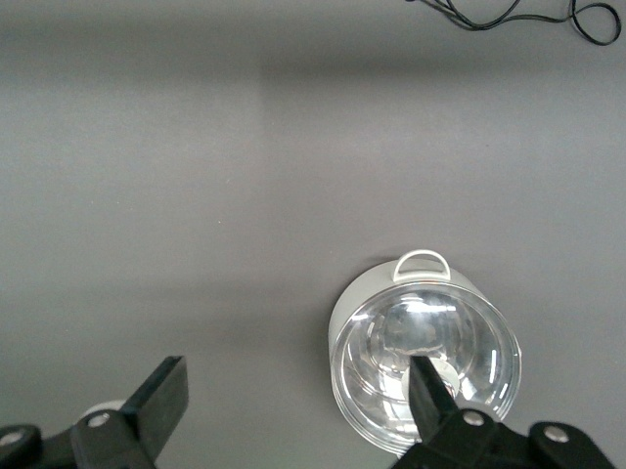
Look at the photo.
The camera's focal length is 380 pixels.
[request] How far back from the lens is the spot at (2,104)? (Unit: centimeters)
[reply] Approximately 57.6 centimeters
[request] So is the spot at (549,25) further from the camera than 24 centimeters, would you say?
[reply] Yes
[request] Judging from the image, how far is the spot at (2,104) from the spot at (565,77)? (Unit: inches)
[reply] Approximately 33.2 inches
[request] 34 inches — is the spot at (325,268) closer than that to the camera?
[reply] Yes
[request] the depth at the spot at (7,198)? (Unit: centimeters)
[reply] Approximately 59.8 centimeters
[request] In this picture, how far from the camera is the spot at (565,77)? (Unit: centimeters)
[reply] Approximately 54.3 centimeters
